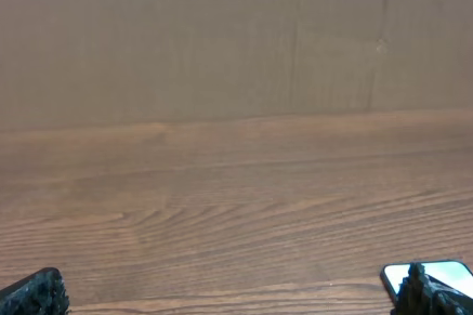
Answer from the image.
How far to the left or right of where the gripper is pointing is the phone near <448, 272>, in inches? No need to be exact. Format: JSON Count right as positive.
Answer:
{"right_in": 7}
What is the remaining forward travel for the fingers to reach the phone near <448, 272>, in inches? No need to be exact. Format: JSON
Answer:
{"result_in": 6}
